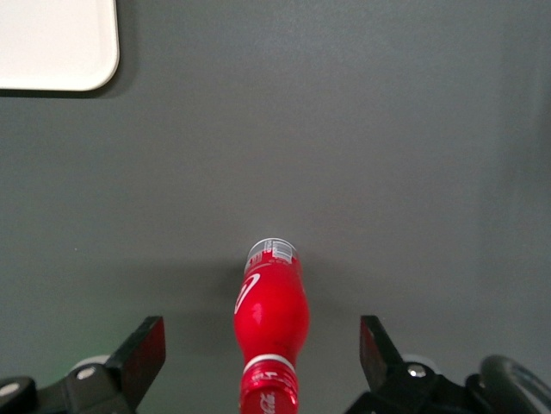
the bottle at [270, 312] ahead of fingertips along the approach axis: 3.5cm
